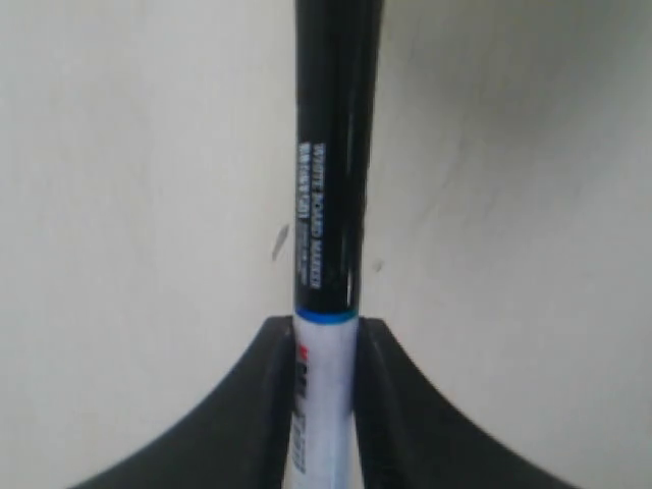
### what's the real distance the marker at <331, 153> to the spot at <608, 79>
(Unit: centimetres) Digits only.
9.3

### What's the depth of the spot at <598, 364> in this frame? (Unit: centimetres) Digits only.
17.0

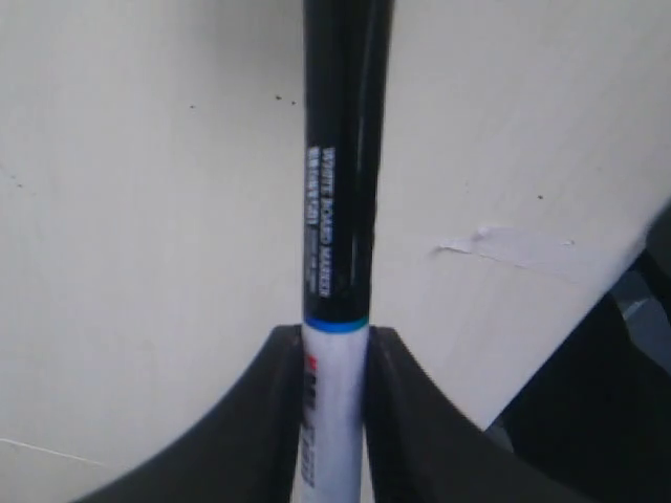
### what's the real distance the spot at <190, 258> to the marker at <346, 157>
(Unit: centimetres) Digits only.
18.2

### What's the depth of the marker at <346, 157> in this frame? (Unit: centimetres) Digits only.
9.0

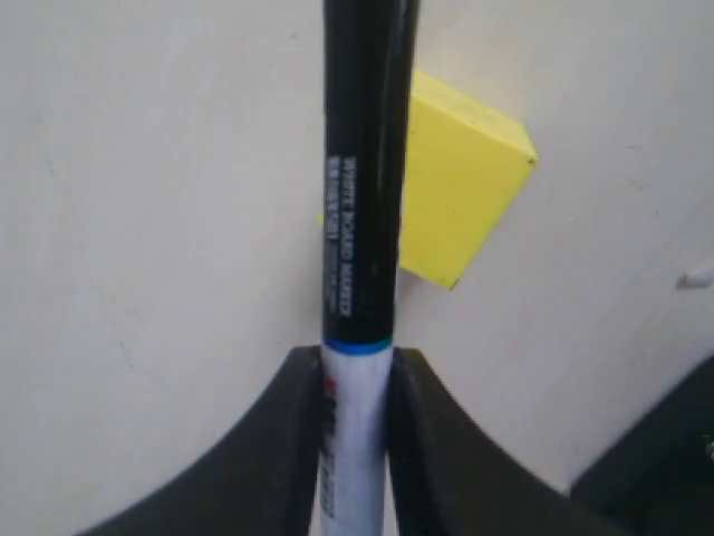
### what's the real distance the yellow cube at <460, 183> to the long black cap at <364, 166>
(Unit: centimetres) Digits only.
11.3

### What's the depth of the long black cap at <364, 166> in this frame? (Unit: centimetres) Digits only.
9.0

